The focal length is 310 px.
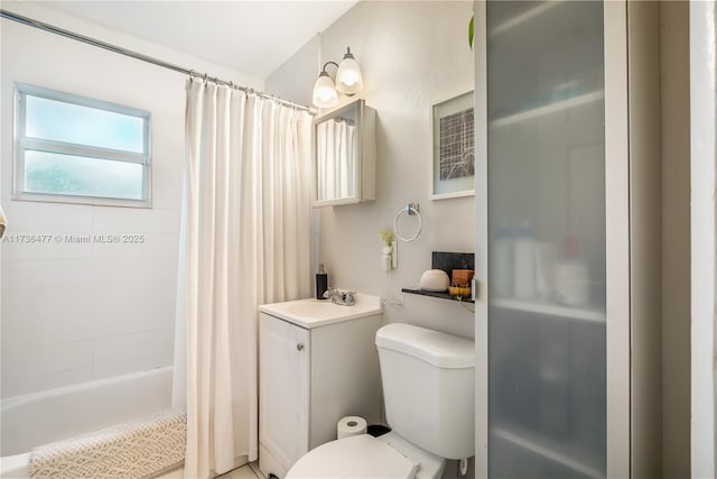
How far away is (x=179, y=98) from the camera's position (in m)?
2.39

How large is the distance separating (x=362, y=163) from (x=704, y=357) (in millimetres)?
1477

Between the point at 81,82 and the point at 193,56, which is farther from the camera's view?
the point at 193,56

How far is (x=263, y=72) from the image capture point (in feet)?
8.70

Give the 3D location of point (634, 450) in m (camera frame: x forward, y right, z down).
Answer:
(0.66, 0.58, 0.44)

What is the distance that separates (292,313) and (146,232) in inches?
55.8

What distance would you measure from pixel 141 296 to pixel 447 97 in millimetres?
2356

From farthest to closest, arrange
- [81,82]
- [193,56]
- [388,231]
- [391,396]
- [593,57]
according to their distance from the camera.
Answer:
1. [193,56]
2. [81,82]
3. [388,231]
4. [391,396]
5. [593,57]

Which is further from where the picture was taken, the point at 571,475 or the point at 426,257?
the point at 426,257

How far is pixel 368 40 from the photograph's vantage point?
1794mm

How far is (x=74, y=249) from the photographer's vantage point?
2.00 metres

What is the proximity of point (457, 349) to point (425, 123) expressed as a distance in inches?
39.7

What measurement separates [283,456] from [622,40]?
75.4 inches

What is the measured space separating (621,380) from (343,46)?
2100 millimetres

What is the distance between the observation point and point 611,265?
656 mm

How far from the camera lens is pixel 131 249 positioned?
2195 millimetres

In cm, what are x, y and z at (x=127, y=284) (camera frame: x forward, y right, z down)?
(217, -161, 31)

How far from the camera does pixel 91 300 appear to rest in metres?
2.05

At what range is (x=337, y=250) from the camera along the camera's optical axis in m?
1.98

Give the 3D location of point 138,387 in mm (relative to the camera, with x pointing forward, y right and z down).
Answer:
(2088, -1469, 987)

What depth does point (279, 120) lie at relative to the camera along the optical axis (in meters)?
1.93

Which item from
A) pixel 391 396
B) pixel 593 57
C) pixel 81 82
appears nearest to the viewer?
pixel 593 57

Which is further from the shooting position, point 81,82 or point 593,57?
point 81,82
